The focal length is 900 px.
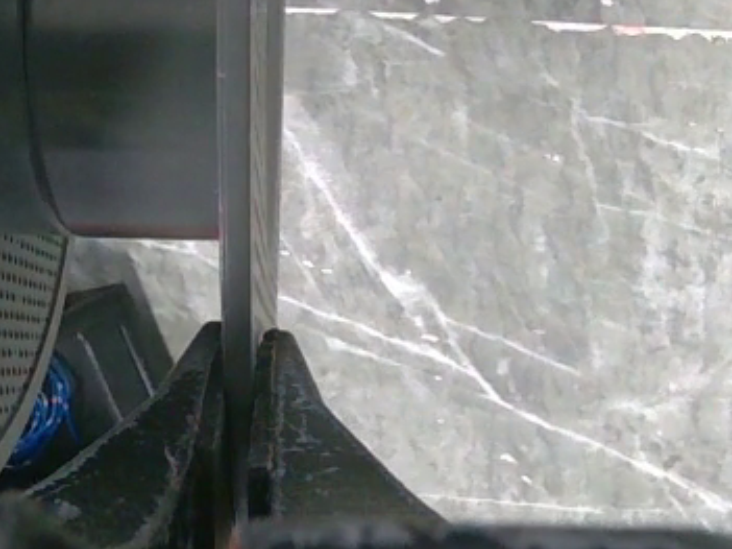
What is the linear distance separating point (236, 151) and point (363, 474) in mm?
44

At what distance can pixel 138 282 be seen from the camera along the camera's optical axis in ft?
1.369

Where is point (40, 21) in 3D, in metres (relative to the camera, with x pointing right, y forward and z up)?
(-0.055, 0.148, 0.043)

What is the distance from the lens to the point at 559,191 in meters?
0.345

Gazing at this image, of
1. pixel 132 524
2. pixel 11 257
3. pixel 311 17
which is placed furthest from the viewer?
pixel 311 17

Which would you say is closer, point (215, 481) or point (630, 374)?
point (215, 481)

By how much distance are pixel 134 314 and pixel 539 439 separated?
0.186 m

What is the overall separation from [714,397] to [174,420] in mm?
315

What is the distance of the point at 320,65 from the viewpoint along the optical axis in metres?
0.344

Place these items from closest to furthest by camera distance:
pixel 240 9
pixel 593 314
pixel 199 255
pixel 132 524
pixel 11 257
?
pixel 132 524, pixel 240 9, pixel 11 257, pixel 593 314, pixel 199 255

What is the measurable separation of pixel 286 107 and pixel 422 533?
13.05 inches

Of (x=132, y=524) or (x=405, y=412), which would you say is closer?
(x=132, y=524)

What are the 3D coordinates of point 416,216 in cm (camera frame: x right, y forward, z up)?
(1.9, 36.5, 2.4)

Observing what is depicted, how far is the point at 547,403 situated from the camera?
0.391m

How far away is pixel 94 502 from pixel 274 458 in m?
0.019

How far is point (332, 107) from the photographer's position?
0.351 meters

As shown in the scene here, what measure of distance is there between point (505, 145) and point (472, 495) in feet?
0.563

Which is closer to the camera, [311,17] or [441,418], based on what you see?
[311,17]

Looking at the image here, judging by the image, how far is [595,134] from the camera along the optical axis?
1.087ft

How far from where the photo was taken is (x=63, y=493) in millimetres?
80

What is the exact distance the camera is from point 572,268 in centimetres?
35.8

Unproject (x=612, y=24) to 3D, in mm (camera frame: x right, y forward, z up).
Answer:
(83, 312, 86)

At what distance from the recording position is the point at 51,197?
0.532 feet
